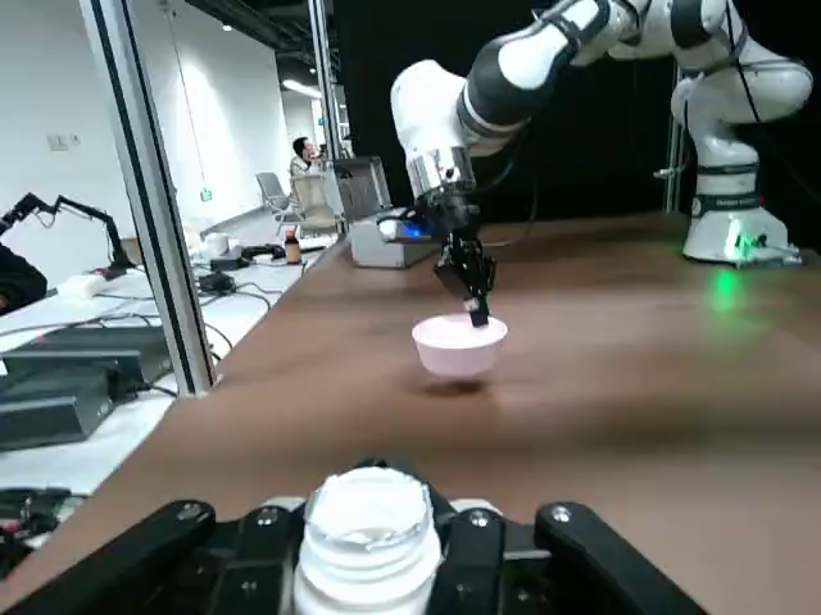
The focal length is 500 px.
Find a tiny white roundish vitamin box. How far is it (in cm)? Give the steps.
Location: (367, 546)
Edges: (303, 540), (439, 540)
Apparent size = 439 − 303 = 136 px
Physical size ≈ 2.8 cm
Depth = focal length × physical size / apparent size = 500 × 2.8 / 136 = 10.3 cm
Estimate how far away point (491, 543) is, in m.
0.10
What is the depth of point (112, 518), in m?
0.47
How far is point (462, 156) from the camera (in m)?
0.73
